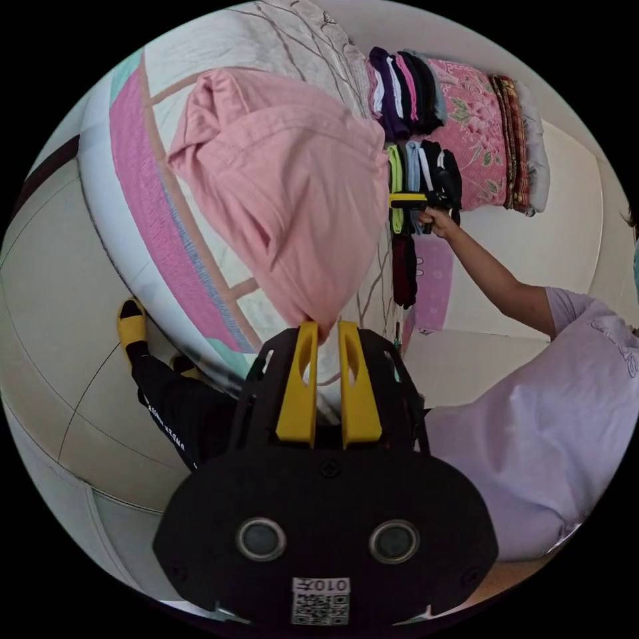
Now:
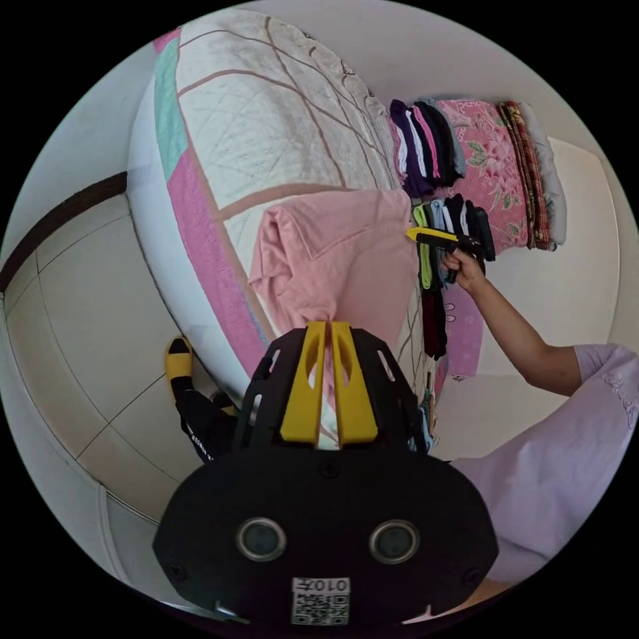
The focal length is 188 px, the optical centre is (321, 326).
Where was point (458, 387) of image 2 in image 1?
[424, 340]
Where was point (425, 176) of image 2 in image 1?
[401, 116]
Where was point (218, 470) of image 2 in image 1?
on the gripper
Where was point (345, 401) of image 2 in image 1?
moved
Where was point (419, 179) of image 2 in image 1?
[394, 119]
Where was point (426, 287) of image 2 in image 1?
[397, 231]
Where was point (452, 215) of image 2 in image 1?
[428, 158]
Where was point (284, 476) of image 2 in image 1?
on the gripper
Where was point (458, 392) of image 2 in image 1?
[425, 345]
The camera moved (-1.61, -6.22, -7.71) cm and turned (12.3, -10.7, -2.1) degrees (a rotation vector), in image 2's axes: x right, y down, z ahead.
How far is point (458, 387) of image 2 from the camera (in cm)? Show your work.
Match in image 1: (424, 340)
Lens distortion: too large to triangulate
Depth by eye ≈ 158.8 cm
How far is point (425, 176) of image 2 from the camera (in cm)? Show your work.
Match in image 1: (401, 116)
Lens distortion: too large to triangulate
Depth by eye ≈ 49.9 cm
